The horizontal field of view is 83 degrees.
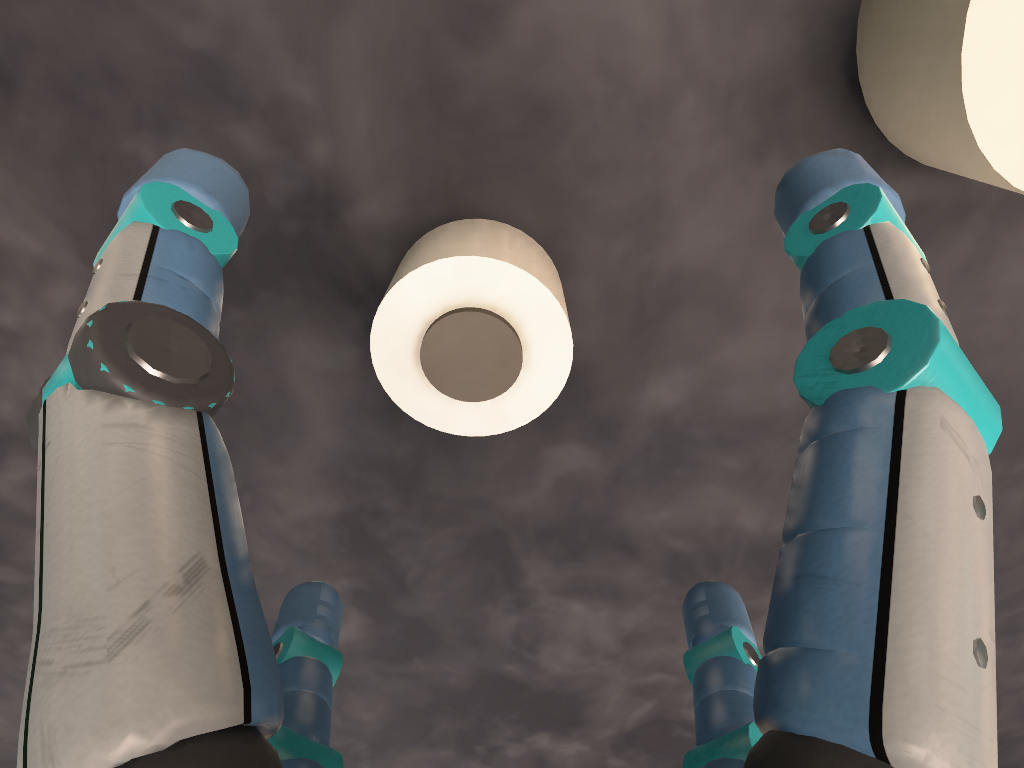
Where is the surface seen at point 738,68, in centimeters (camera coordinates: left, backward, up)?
(-6.5, -16.8, 9.1)

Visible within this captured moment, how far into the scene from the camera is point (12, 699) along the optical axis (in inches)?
12.85

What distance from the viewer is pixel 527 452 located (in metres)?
0.238

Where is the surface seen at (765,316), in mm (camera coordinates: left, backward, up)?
(-91, -208, 24)

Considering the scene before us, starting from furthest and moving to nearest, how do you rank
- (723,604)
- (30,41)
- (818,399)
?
(30,41) → (723,604) → (818,399)

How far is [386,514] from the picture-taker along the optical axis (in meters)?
0.256

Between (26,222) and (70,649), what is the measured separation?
0.683 feet

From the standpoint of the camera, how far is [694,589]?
0.149 m

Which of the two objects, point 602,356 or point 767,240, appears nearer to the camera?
point 767,240

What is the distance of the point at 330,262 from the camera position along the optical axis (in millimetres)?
197

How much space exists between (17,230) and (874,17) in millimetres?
266

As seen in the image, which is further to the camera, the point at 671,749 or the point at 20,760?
the point at 671,749

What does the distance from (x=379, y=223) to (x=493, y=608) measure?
7.62 inches

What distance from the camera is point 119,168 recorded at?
182mm

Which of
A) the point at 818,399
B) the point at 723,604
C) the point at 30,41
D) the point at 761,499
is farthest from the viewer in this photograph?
the point at 761,499

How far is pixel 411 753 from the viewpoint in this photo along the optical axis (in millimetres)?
356

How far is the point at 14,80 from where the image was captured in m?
0.169

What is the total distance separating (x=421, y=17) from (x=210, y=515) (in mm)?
158

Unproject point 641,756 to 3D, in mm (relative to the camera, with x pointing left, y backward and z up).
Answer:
(-80, -358, -229)

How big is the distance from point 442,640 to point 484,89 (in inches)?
10.08

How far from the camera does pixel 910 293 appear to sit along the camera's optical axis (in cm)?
6.3

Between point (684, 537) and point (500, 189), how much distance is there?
17.3 cm

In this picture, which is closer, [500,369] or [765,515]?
[500,369]
